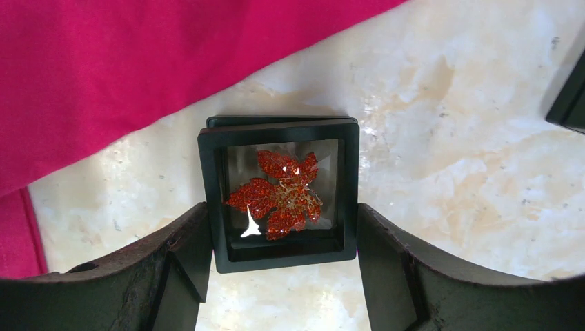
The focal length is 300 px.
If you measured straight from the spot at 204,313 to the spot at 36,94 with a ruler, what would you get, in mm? Around 146 mm
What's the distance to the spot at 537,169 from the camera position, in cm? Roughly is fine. Around 16 cm
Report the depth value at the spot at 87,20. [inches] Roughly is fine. Around 5 in
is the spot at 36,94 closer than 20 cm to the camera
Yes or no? Yes
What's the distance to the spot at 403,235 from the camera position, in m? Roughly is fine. Around 0.10 m
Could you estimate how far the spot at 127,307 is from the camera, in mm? Around 63 mm
